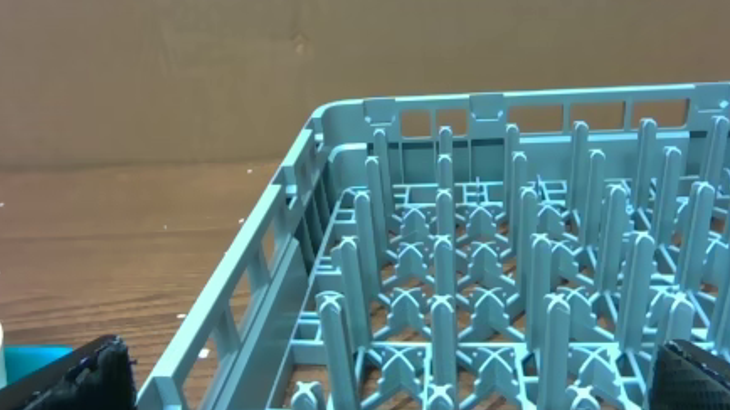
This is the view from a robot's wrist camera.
depth reading for the spot at pixel (163, 158) (inches) ... 26.4
depth reading for the spot at pixel (27, 362) (inches) ... 14.5
depth reading for the spot at pixel (275, 49) (inches) ... 23.2
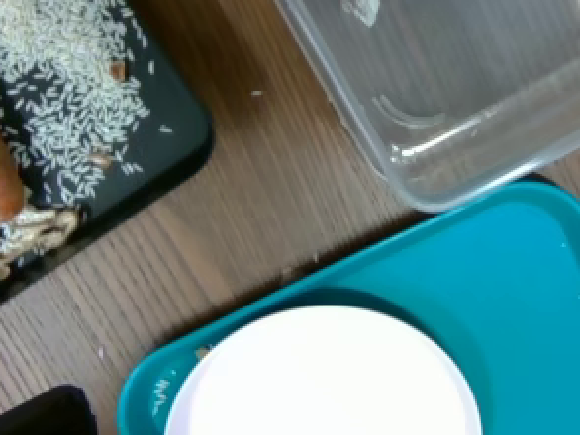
depth reading for the spot at pixel (4, 184) (inches) ... 13.8
depth reading for the spot at pixel (517, 155) (inches) ... 13.4
depth reading for the spot at pixel (577, 305) (inches) ... 14.9
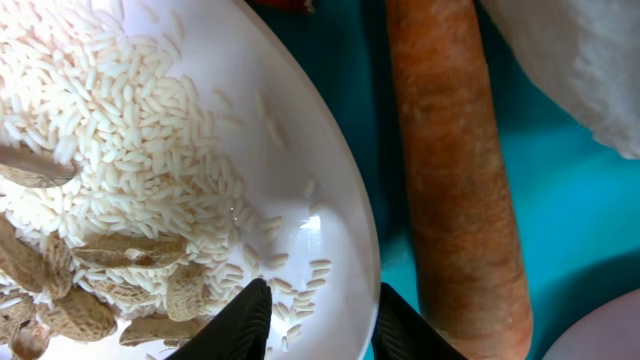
depth reading for the spot at pixel (609, 270) (inches) ... 3.9
depth reading for the spot at pixel (121, 157) (inches) ... 3.4
depth reading for the spot at pixel (118, 45) (inches) ... 2.9
